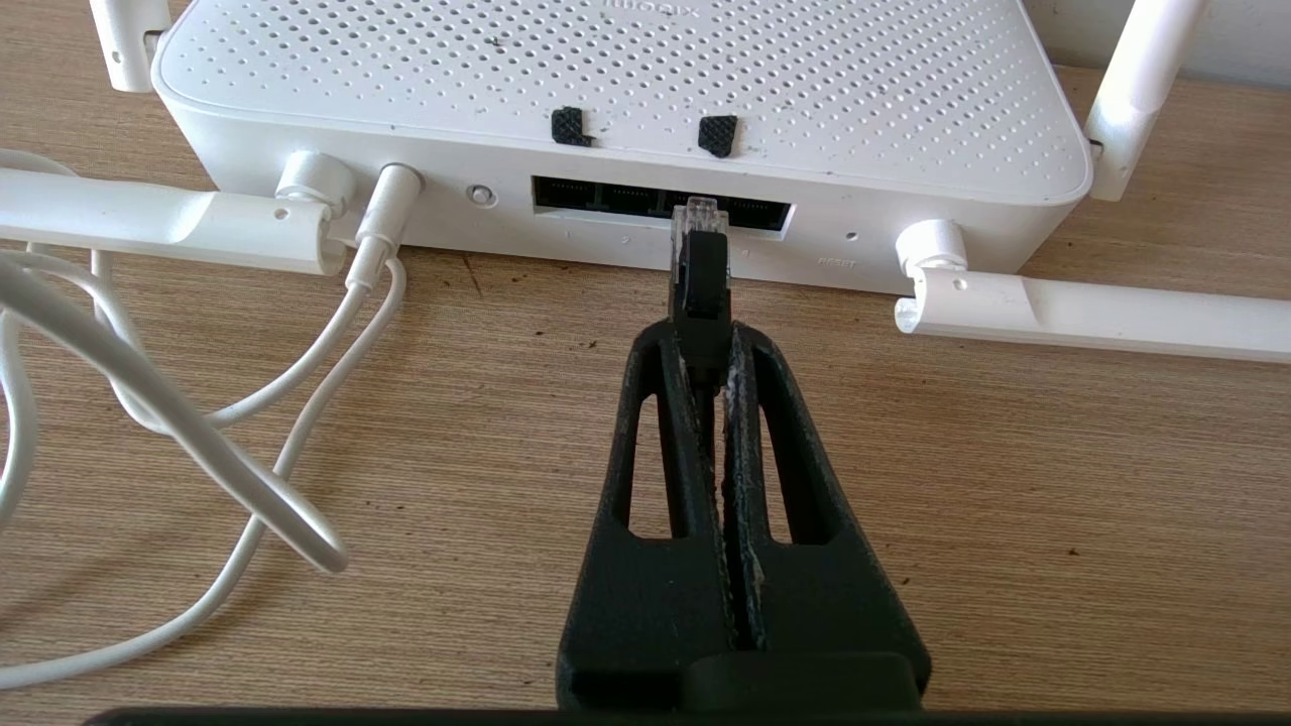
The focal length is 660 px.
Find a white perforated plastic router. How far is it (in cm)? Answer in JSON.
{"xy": [894, 99], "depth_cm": 14.2}
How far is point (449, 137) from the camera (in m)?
0.126
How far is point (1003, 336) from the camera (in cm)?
13.5
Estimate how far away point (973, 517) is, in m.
0.132
